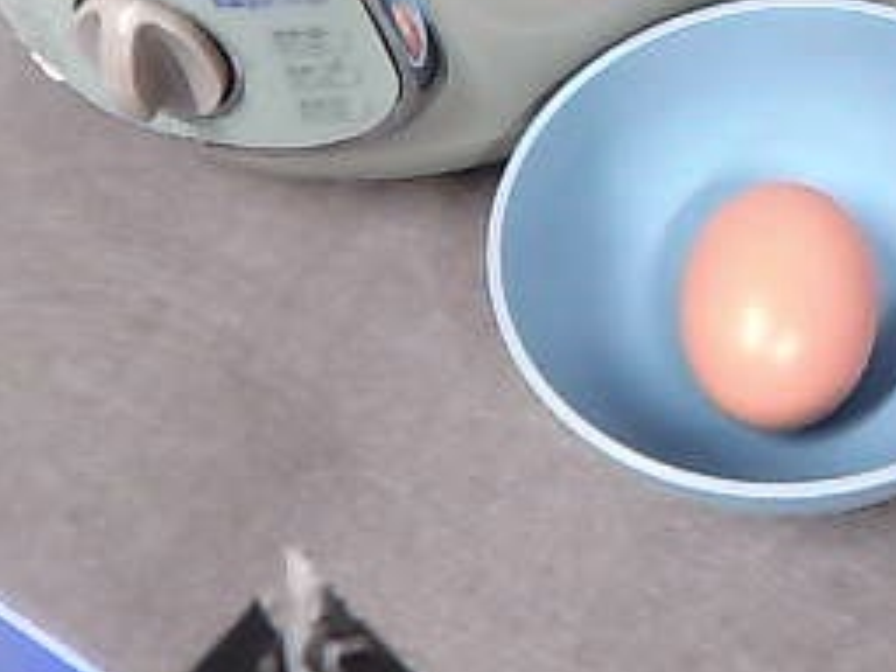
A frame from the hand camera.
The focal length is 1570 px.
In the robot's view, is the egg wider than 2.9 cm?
yep

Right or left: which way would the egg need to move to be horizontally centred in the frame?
left

